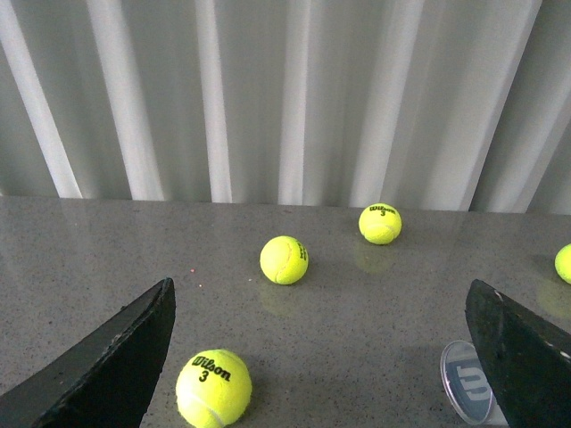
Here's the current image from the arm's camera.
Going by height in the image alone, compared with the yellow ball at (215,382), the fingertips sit higher.
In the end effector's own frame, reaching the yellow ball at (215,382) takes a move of 6.9 cm to the left, 20.5 cm down and 11.6 cm forward.
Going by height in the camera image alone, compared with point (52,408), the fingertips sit higher.
